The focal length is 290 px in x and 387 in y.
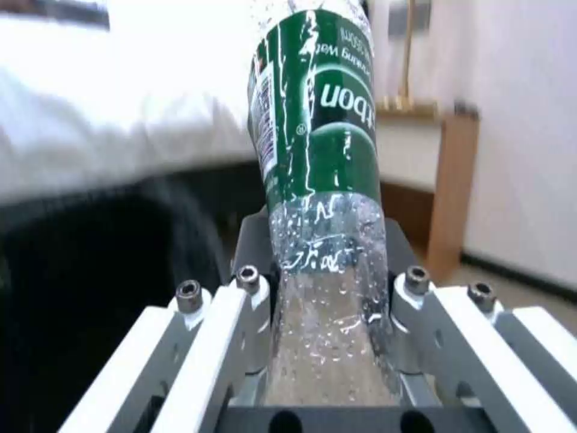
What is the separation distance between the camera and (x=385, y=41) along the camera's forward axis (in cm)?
128.6

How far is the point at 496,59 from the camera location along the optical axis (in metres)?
1.00

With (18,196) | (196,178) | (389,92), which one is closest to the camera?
(18,196)

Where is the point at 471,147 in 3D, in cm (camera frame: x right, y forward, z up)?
(64.4, 101.9, 18.6)

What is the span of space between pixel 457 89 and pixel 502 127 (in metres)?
0.19

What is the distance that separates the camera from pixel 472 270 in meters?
1.10

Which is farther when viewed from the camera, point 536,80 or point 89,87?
point 536,80

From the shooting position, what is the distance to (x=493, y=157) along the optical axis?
104.1 centimetres

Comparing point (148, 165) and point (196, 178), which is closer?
point (148, 165)

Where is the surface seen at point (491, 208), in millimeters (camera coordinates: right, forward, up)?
(742, 1058, 27)

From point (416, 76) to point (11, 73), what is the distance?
127.1 cm

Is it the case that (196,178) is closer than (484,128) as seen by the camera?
Yes

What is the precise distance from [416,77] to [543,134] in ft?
1.54

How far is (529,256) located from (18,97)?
141.3cm

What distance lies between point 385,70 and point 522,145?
57.2cm

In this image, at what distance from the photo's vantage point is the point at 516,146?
988 millimetres

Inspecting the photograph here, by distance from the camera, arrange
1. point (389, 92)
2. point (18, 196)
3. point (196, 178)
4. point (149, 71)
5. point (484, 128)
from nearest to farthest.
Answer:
point (18, 196), point (149, 71), point (196, 178), point (484, 128), point (389, 92)

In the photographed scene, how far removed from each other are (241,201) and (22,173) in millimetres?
540

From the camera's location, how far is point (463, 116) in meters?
0.94

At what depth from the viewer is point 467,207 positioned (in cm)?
108.6

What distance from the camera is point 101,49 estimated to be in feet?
2.05

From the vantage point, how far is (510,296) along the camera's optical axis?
0.96m

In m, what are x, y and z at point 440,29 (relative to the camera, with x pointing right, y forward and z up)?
(0.594, 1.128, 0.554)
